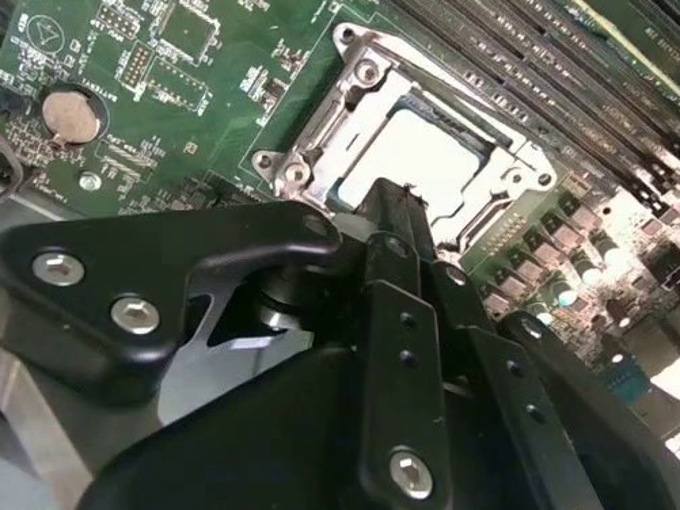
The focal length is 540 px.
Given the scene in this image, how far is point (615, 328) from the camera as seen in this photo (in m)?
0.252

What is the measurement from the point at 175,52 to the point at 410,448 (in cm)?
16.7

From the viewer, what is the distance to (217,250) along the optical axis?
0.091m

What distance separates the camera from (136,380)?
70 millimetres

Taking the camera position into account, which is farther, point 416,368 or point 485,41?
point 485,41

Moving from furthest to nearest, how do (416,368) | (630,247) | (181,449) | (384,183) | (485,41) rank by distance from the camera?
(630,247)
(485,41)
(384,183)
(416,368)
(181,449)

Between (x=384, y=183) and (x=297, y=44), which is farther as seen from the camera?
(x=297, y=44)

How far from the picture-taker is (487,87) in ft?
0.622

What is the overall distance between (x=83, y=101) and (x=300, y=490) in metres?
0.174

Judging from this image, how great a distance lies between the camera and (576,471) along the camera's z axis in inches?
2.93

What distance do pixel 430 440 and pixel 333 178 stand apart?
0.475 ft

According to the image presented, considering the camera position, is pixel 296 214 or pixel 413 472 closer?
pixel 413 472

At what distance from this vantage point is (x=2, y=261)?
0.229 feet

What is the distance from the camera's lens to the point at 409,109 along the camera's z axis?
190 mm

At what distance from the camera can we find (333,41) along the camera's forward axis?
0.183m

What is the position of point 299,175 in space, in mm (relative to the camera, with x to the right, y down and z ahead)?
(-15, -30, 205)

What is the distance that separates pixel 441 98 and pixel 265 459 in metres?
0.157

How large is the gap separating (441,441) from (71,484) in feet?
0.150

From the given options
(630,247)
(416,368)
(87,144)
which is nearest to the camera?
(416,368)

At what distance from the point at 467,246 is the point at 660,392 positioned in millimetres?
124

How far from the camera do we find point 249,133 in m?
0.203

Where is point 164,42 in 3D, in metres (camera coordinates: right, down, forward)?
(-0.061, -0.074, 0.185)

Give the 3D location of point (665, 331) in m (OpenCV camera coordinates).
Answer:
(0.147, 0.035, 0.237)
